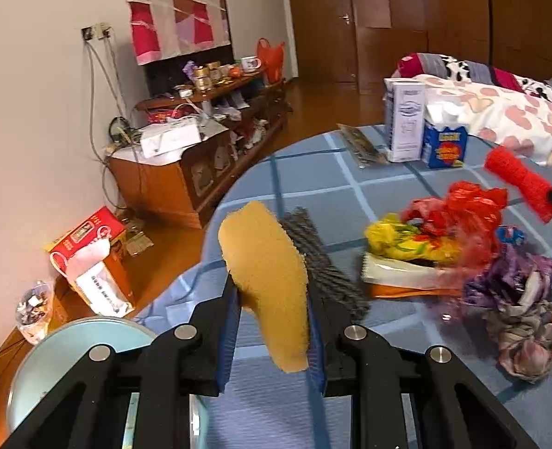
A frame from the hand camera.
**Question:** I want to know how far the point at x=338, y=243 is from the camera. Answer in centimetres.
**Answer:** 30.2 centimetres.

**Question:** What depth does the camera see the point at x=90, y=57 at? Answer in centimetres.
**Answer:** 99.3 centimetres or so.

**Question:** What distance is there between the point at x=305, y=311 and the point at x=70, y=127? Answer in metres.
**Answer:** Best guess: 1.399 metres.

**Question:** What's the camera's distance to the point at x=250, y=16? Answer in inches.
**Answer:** Depth: 94.8 inches.

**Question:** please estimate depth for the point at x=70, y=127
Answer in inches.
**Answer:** 39.8 inches from the camera.

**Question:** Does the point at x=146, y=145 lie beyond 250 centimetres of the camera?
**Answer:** no

